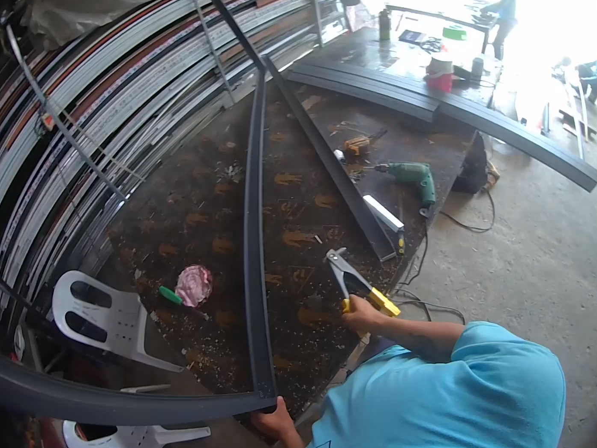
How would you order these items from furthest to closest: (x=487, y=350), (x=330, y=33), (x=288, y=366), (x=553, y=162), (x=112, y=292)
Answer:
(x=330, y=33)
(x=112, y=292)
(x=553, y=162)
(x=288, y=366)
(x=487, y=350)

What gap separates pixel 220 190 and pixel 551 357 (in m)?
1.063

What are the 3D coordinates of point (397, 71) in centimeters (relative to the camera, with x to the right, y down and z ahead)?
(52.4, -85.2, 121.9)

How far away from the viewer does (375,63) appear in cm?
131.8

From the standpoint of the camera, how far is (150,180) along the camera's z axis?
1.260 metres

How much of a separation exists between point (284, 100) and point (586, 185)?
1.552m

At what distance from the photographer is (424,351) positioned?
40.6cm

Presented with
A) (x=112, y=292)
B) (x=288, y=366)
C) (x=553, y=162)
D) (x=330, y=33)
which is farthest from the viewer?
(x=330, y=33)

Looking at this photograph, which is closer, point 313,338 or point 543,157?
point 313,338

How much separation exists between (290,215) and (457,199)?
4.173 feet

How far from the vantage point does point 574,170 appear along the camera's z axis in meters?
0.643

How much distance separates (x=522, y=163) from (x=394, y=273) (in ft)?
6.009

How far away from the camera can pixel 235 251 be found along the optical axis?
825mm

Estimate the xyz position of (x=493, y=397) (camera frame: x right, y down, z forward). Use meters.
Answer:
(0.153, 0.151, 0.139)

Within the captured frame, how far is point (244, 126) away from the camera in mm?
1231

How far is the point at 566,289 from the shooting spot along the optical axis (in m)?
1.007

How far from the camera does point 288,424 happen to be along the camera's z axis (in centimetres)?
48.9

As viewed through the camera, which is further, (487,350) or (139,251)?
(139,251)

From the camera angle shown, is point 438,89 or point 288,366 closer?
point 288,366

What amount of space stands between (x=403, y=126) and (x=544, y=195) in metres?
1.478

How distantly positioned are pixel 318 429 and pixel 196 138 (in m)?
1.363

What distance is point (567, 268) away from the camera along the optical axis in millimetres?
1076

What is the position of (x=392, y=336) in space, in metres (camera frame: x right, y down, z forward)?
(0.176, 0.226, 0.464)
